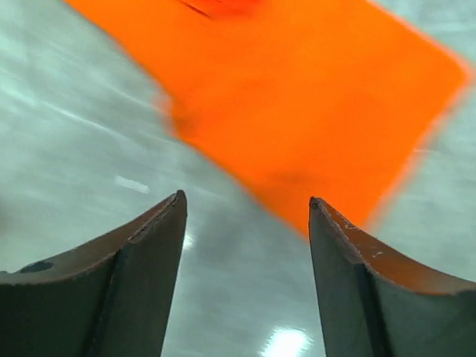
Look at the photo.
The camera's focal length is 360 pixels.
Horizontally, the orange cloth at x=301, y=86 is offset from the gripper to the right.
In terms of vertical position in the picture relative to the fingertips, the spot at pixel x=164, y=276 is further down.
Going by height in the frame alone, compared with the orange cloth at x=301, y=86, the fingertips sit lower.
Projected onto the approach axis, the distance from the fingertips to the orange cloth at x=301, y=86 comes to 17cm.
